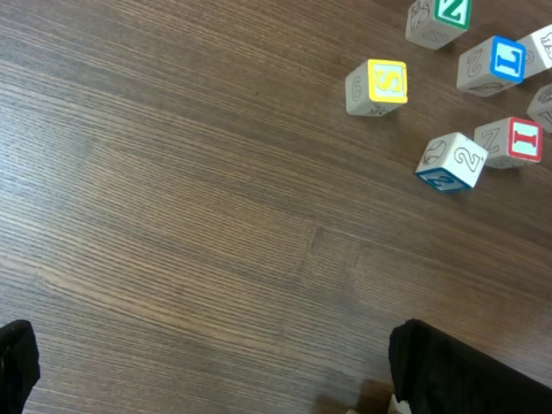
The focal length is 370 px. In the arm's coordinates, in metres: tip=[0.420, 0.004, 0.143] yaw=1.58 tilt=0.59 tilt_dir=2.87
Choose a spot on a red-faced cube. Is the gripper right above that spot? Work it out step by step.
Red-faced cube: pixel (512, 137)
Going straight down, the gripper lands at: (176, 283)
Gap right in the image ≈ 0.240 m
Gap up in the image ≈ 0.106 m
Image right, in the arm's axes = (cos(yaw), sin(yaw)) = (cos(1.58), sin(1.58)) = (-0.009, 1.000)
Image up, in the arm's axes = (-sin(yaw), cos(yaw)) = (-1.000, -0.009)
Move = gap right · image right + gap up · image up = 0.240 · (-0.009, 1.000) + 0.106 · (-1.000, -0.009) = (-0.108, 0.239) m
New position = tip + move = (0.420, 0.004) + (-0.108, 0.239) = (0.312, 0.243) m
Distance to move = √((-0.108)² + 0.239²) = 0.262 m
Lined up (within 0.02 m)? 0.262 ≥ 0.02, so no
